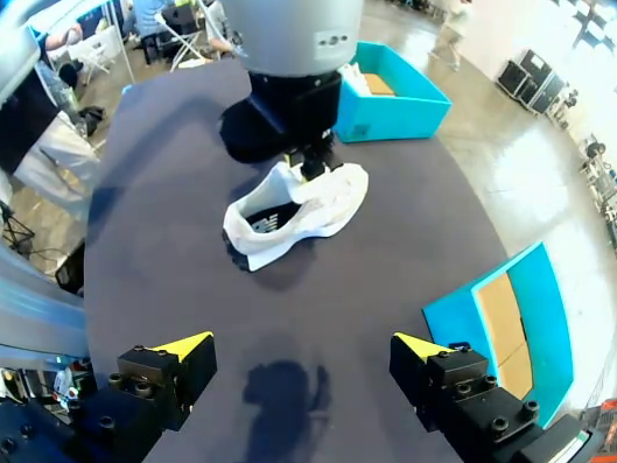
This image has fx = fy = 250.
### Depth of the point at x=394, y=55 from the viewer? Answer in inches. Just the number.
24.6

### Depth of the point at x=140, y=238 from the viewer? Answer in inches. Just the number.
15.9

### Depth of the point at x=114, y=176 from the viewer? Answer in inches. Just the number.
18.2

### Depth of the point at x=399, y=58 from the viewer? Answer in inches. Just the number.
24.1

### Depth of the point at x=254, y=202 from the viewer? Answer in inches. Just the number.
15.1

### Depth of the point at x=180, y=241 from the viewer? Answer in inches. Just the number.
16.2

